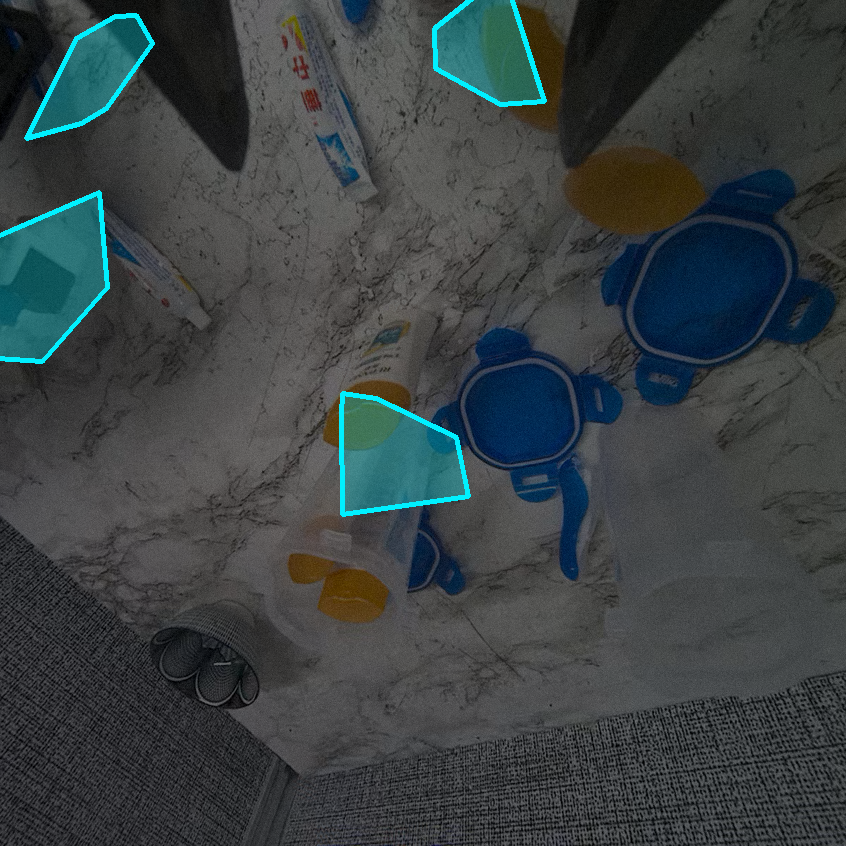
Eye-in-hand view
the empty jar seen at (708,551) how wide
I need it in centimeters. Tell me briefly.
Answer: Around 7.5 centimetres across.
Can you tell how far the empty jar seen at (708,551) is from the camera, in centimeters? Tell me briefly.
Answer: About 19.1 centimetres.
